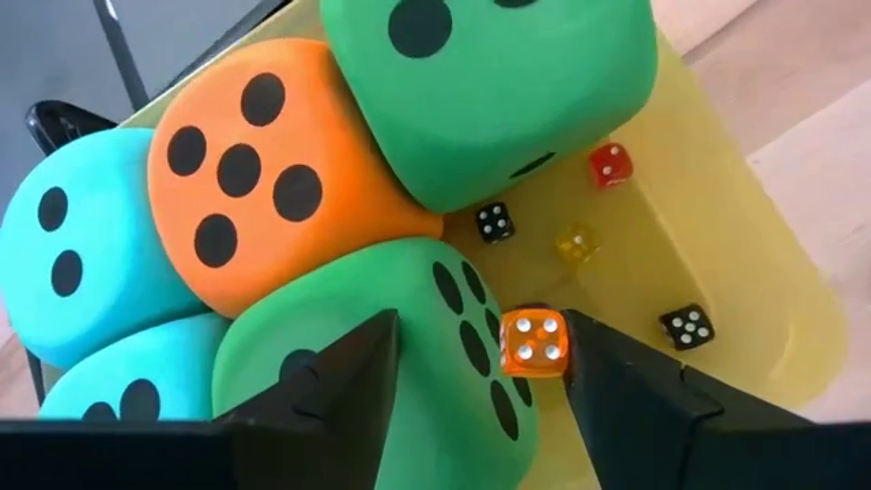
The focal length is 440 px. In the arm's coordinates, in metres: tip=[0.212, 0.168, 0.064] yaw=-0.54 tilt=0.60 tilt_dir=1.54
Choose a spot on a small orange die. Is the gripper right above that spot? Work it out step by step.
Small orange die: pixel (534, 331)
Where the gripper would land: (524, 323)
Offset right in the image ~ 0.015 m
Offset up in the image ~ -0.002 m
Image right, in the arm's axes = (cos(yaw), sin(yaw)) = (cos(-0.54), sin(-0.54)) = (0.858, -0.514)
Image up, in the arm's axes = (-sin(yaw), cos(yaw)) = (0.514, 0.858)
Move = offset right * image right + offset up * image up = 0.015 * (0.858, -0.514) + (-0.002) * (0.514, 0.858) = (0.012, -0.009) m
Target = tip + move = (0.212, 0.168) + (0.012, -0.009) = (0.224, 0.159) m
Length of the move = sqrt(0.012**2 + (-0.009)**2) = 0.015 m
Lined up (within 0.02 m)? 0.015 < 0.02, so yes
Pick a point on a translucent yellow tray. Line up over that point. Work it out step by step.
Translucent yellow tray: pixel (700, 247)
Where the gripper would land: (524, 323)
Offset right in the image ~ 0.068 m
Offset up in the image ~ 0.028 m
Image right, in the arm's axes = (cos(yaw), sin(yaw)) = (cos(-0.54), sin(-0.54)) = (0.858, -0.514)
Image up, in the arm's axes = (-sin(yaw), cos(yaw)) = (0.514, 0.858)
Move = offset right * image right + offset up * image up = 0.068 * (0.858, -0.514) + 0.028 * (0.514, 0.858) = (0.073, -0.011) m
Target = tip + move = (0.212, 0.168) + (0.073, -0.011) = (0.285, 0.157) m
Length of the move = sqrt(0.073**2 + (-0.011)**2) = 0.074 m
Lined up to begin with (within 0.02 m)? 0.074 >= 0.02, so no
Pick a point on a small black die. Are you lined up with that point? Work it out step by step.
Small black die: pixel (687, 325)
Where the gripper would land: (524, 323)
Offset right in the image ~ 0.061 m
Offset up in the image ~ -0.001 m
Image right, in the arm's axes = (cos(yaw), sin(yaw)) = (cos(-0.54), sin(-0.54)) = (0.858, -0.514)
Image up, in the arm's axes = (-sin(yaw), cos(yaw)) = (0.514, 0.858)
Move = offset right * image right + offset up * image up = 0.061 * (0.858, -0.514) + (-0.001) * (0.514, 0.858) = (0.052, -0.032) m
Target = tip + move = (0.212, 0.168) + (0.052, -0.032) = (0.264, 0.136) m
Length of the move = sqrt(0.052**2 + (-0.032)**2) = 0.061 m
Lined up (within 0.02 m)? 0.061 >= 0.02, so no
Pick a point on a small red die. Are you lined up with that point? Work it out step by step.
Small red die: pixel (609, 158)
Where the gripper would land: (524, 323)
Offset right in the image ~ 0.038 m
Offset up in the image ~ 0.066 m
Image right, in the arm's axes = (cos(yaw), sin(yaw)) = (cos(-0.54), sin(-0.54)) = (0.858, -0.514)
Image up, in the arm's axes = (-sin(yaw), cos(yaw)) = (0.514, 0.858)
Move = offset right * image right + offset up * image up = 0.038 * (0.858, -0.514) + 0.066 * (0.514, 0.858) = (0.067, 0.037) m
Target = tip + move = (0.212, 0.168) + (0.067, 0.037) = (0.279, 0.205) m
Length of the move = sqrt(0.067**2 + 0.037**2) = 0.077 m
Lined up (within 0.02 m)? 0.077 >= 0.02, so no
